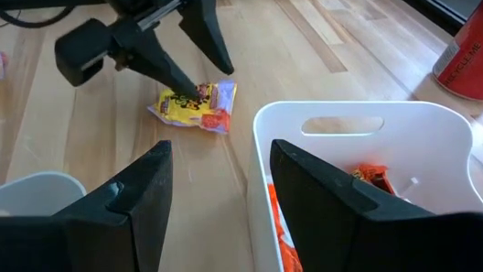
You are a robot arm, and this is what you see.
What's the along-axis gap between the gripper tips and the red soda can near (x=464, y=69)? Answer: 7.8 inches.
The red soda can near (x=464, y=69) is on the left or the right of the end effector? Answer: Right.
